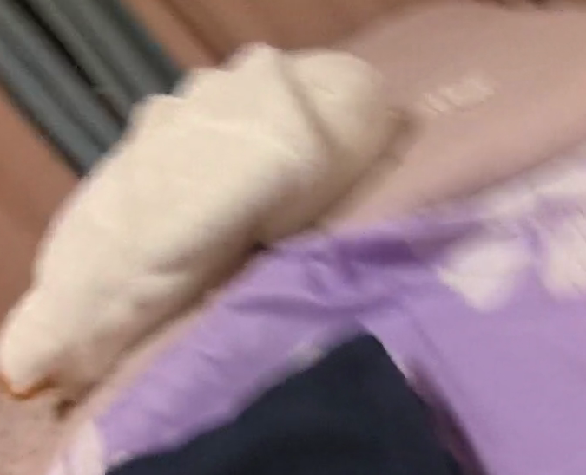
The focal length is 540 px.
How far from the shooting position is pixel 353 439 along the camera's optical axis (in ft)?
0.844

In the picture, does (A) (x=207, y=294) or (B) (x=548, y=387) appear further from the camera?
(A) (x=207, y=294)

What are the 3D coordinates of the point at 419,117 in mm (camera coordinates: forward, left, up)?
(542, -124, 128)

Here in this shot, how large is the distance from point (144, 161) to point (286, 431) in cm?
35.2

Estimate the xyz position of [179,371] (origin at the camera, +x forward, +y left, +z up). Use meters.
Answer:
(0.485, 0.108, -0.118)

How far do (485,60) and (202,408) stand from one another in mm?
473

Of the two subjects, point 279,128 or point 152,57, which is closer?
point 279,128

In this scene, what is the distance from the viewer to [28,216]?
1.256 meters

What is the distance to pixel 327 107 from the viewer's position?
1.594 ft

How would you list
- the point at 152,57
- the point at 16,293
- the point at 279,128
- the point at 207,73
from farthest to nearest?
the point at 16,293
the point at 152,57
the point at 207,73
the point at 279,128

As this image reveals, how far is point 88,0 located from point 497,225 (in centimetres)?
107.9

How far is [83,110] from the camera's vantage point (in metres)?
1.172

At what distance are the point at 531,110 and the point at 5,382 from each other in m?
0.642

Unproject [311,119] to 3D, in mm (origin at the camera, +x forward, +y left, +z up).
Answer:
(477, -13, 106)

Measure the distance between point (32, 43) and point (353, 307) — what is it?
1.093 m

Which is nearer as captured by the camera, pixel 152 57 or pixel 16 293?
pixel 152 57

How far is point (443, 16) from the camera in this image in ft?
2.815

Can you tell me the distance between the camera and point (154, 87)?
1.164 m

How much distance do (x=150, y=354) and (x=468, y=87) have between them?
16.66 inches

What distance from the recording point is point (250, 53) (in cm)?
55.3

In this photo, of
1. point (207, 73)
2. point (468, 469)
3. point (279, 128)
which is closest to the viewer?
point (468, 469)

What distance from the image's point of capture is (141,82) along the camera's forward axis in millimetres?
1157

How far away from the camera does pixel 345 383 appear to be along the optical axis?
0.948 ft
